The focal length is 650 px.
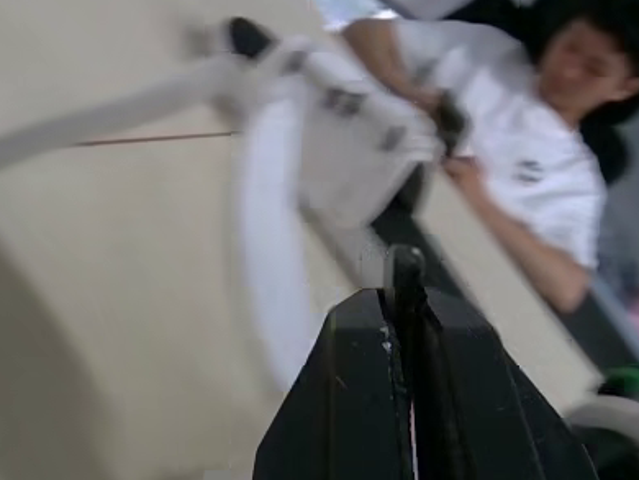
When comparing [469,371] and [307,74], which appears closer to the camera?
[469,371]

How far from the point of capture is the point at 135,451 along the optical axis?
6.83 inches

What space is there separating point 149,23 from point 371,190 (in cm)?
14.7

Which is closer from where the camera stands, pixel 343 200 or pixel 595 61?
pixel 343 200

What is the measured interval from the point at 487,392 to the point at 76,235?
17.0cm

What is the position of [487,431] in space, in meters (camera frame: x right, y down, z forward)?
(0.017, 0.019, 0.064)

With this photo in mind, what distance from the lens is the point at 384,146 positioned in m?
0.338

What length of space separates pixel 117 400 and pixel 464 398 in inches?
5.36

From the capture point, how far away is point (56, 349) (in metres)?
0.175

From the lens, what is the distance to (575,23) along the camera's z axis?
3.708 ft

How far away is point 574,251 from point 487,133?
265 millimetres

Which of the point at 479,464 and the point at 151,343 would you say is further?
the point at 151,343

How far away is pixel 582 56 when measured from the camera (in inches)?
43.53

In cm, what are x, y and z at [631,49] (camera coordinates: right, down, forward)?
(52.6, -32.0, 107.5)

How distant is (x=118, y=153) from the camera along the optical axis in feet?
0.829

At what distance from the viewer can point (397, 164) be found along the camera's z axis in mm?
338

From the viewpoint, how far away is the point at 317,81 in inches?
13.46

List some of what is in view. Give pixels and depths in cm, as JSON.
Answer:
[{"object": "person", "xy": [534, 113], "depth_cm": 117.9}]
